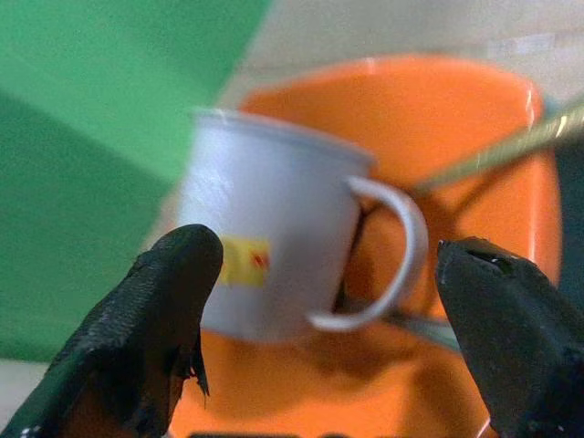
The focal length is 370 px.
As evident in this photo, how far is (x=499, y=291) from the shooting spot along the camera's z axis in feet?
0.237

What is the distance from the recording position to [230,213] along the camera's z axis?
13.5cm

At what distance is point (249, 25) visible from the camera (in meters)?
0.384

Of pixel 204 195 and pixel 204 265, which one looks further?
pixel 204 195

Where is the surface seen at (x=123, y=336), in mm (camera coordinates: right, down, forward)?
(-28, 19, 60)

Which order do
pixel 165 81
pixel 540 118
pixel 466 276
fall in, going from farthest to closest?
pixel 165 81
pixel 540 118
pixel 466 276

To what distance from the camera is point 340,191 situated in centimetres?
14.2

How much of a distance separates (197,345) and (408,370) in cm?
7.2

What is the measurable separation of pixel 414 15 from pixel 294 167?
0.672 ft

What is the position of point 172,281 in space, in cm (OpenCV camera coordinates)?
(-2.4, 1.2, 7.3)

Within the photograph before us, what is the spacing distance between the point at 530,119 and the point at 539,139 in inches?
0.40

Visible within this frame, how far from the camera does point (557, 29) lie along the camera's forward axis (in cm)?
19.5

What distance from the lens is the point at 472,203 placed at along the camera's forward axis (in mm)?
128

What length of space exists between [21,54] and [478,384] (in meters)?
0.338

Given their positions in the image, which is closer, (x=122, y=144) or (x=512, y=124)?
(x=512, y=124)

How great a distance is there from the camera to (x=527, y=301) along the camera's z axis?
66mm

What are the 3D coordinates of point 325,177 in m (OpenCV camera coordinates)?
(0.011, -0.016, 0.138)

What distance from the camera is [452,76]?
14.1 cm

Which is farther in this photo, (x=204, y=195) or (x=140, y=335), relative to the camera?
(x=204, y=195)

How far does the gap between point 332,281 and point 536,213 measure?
0.241ft

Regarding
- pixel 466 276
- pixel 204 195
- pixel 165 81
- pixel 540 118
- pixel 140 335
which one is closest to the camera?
pixel 140 335

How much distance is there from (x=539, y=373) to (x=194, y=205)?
0.117 m

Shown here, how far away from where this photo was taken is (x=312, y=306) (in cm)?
14.5
